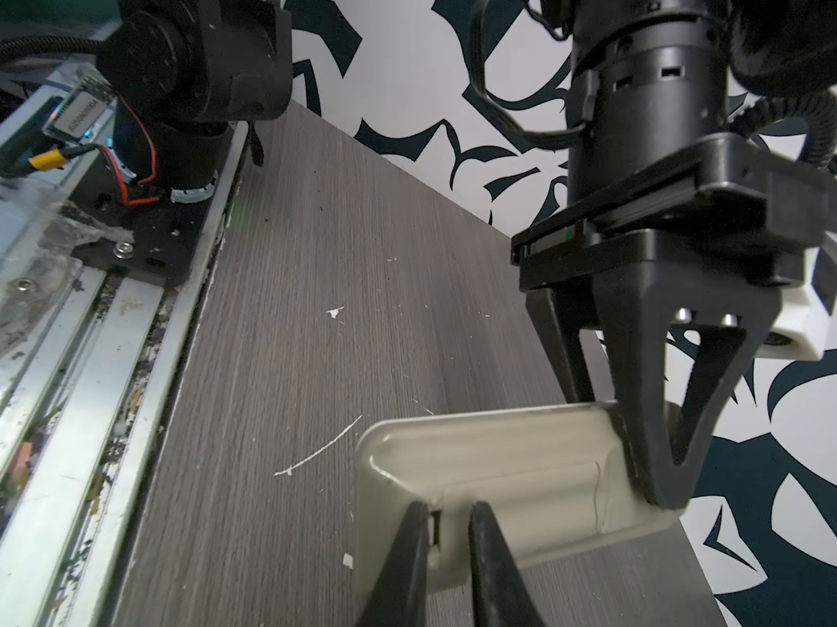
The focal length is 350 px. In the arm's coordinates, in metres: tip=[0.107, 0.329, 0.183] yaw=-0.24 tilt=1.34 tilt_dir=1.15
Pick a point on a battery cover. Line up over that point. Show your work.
Battery cover: pixel (516, 485)
Going straight down, the gripper lands at: (448, 519)
Error right in the image ≈ 0.012 m
Error up in the image ≈ 0.007 m
Image right, in the arm's axes = (cos(yaw), sin(yaw)) = (cos(-0.24), sin(-0.24)) = (0.971, -0.238)
Image up, in the arm's axes = (-sin(yaw), cos(yaw)) = (0.238, 0.971)
Move = error right × image right + error up × image up = 0.012 × (0.971, -0.238) + 0.007 × (0.238, 0.971) = (0.013, 0.004) m
Target = tip + move = (0.107, 0.329) + (0.013, 0.004) = (0.120, 0.333) m
Length of the move = √(0.013² + 0.004²) = 0.014 m
Lined up already (within 0.02 m)? 0.014 < 0.02, so yes
